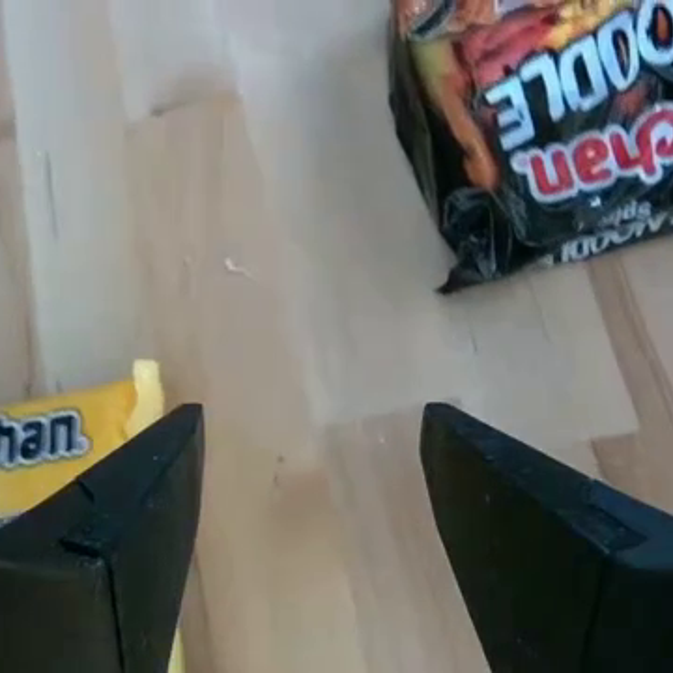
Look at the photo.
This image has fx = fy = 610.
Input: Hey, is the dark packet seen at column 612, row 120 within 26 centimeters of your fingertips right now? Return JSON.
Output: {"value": true}
